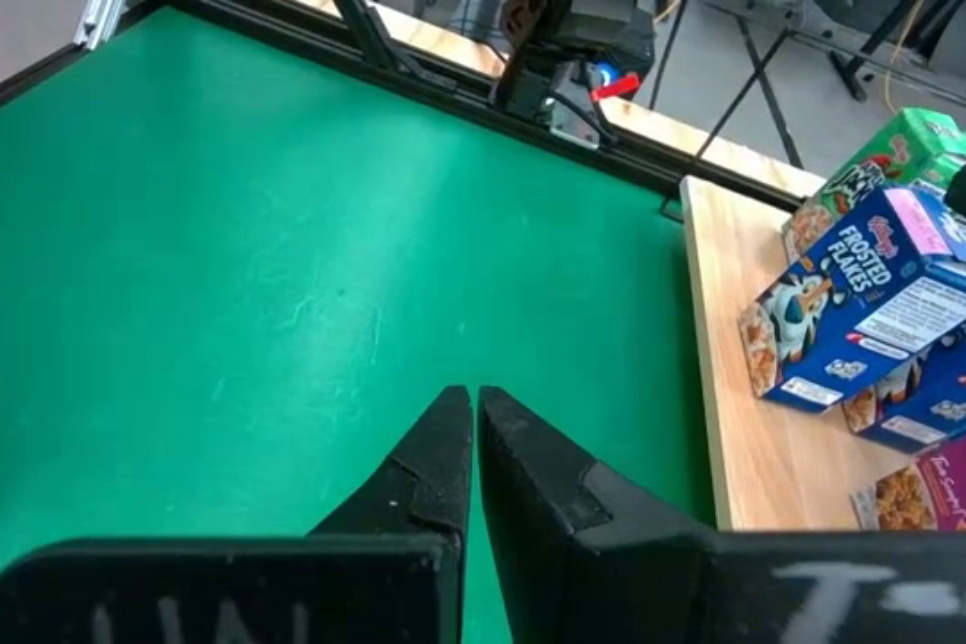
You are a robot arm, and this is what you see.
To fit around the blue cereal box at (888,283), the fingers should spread eight centimetres.
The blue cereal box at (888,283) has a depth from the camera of twenty-nine centimetres.
